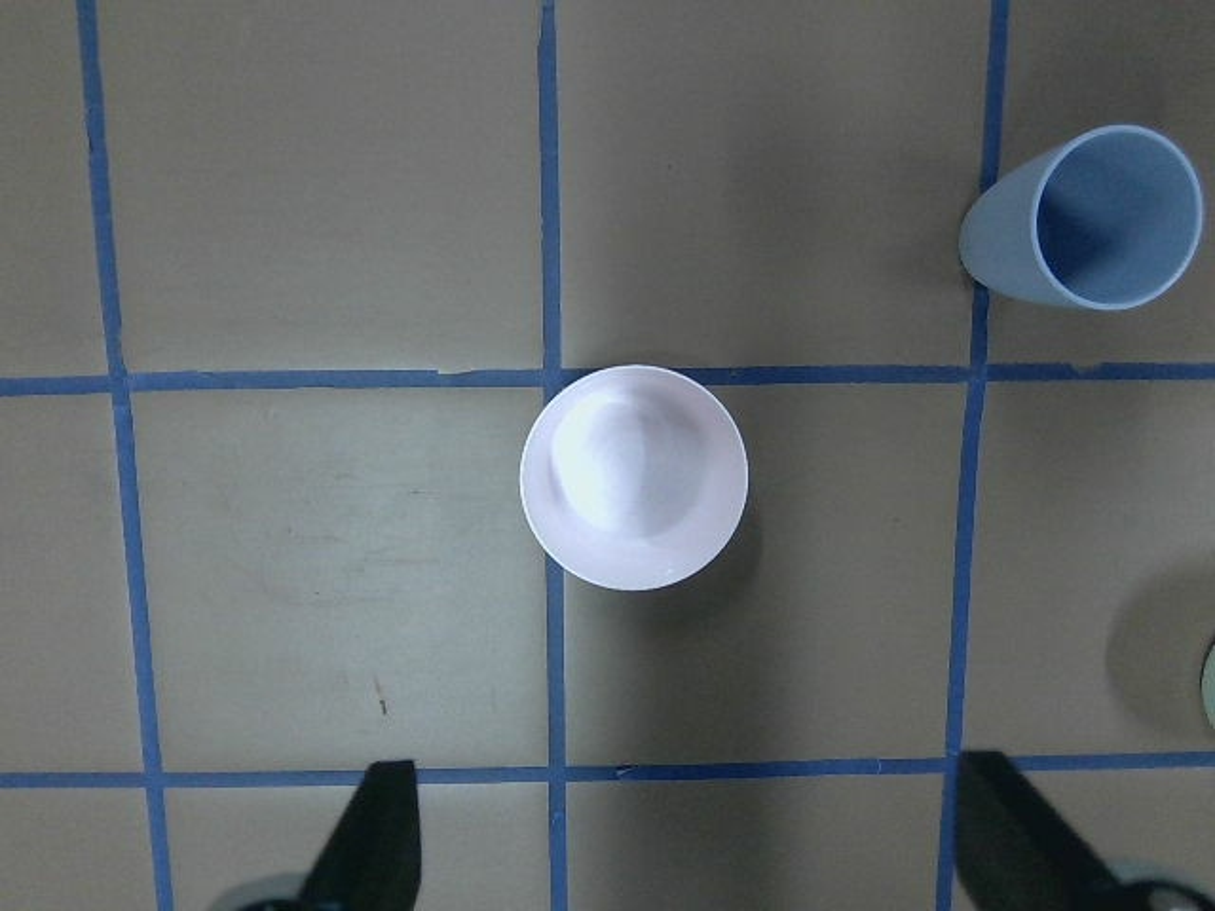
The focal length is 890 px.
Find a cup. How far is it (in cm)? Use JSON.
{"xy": [1094, 226], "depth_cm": 45.0}
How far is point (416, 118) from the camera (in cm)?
46.9
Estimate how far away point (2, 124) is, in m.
0.463
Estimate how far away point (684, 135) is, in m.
0.474
